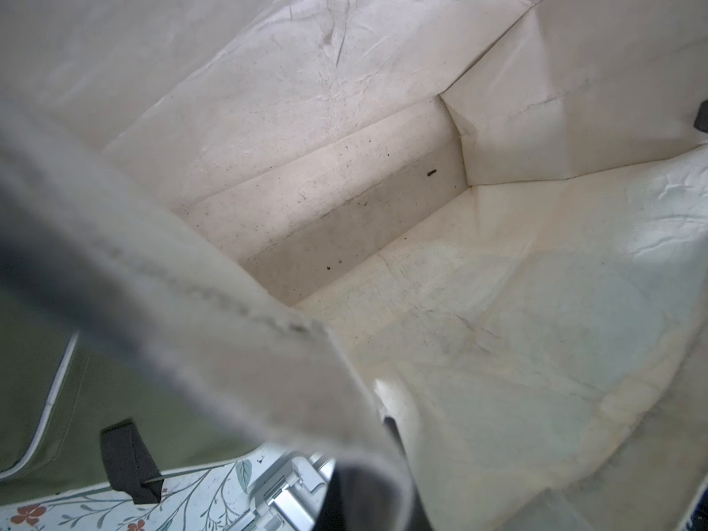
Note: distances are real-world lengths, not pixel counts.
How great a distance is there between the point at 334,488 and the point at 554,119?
0.30m

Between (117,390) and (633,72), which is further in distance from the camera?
(117,390)

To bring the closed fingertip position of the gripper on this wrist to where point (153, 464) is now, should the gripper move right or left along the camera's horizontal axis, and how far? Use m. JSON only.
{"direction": "left", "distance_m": 0.176}

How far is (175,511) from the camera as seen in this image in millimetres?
288

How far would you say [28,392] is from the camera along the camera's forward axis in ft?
0.75

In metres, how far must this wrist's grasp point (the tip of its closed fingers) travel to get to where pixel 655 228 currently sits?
0.21

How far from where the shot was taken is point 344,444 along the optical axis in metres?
0.08

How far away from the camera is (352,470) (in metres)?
0.07

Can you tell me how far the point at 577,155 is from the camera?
24.3 cm

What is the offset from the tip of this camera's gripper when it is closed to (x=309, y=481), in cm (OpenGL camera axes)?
(-5.2, -16.9, -23.2)

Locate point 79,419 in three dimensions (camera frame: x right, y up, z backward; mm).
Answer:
(-216, -114, -246)

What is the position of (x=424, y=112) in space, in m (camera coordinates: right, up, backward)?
(0.082, 0.167, -0.342)

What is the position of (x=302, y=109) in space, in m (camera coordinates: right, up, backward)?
(-0.035, 0.100, -0.206)

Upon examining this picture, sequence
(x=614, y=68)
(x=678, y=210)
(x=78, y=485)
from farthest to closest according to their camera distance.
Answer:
1. (x=78, y=485)
2. (x=614, y=68)
3. (x=678, y=210)

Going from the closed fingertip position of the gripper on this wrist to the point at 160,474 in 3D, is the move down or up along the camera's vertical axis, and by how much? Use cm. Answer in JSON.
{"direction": "down", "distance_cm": 12.0}

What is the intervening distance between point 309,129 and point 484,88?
180mm

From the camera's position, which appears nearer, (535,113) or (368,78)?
(368,78)

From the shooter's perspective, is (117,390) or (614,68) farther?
(117,390)

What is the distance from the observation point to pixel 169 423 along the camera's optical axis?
268mm

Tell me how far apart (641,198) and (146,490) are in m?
0.45

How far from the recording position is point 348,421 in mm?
93

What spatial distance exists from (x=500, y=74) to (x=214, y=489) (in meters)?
0.46

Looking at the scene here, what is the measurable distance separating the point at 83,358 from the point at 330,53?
10.88 inches

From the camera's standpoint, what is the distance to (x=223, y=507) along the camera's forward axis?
11.88 inches

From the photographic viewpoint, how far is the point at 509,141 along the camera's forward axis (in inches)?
11.39

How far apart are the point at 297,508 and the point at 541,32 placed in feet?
1.52

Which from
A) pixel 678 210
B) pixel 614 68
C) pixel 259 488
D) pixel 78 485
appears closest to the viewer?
pixel 678 210
